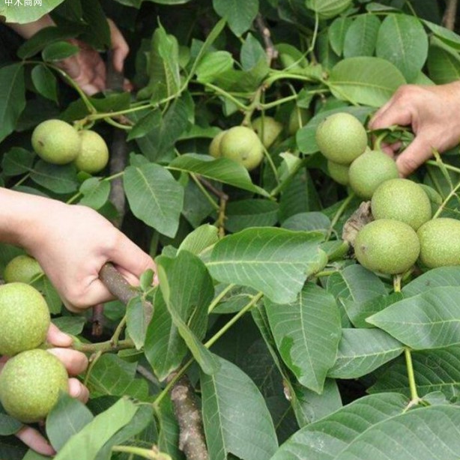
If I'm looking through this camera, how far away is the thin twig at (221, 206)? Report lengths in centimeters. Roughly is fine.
105 cm
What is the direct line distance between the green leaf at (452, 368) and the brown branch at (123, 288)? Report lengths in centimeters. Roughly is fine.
24 cm
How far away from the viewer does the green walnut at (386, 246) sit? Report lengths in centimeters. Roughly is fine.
82 cm
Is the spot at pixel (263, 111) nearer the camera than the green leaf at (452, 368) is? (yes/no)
No
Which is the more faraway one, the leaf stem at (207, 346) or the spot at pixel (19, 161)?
The spot at pixel (19, 161)
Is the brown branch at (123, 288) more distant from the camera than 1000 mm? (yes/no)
No
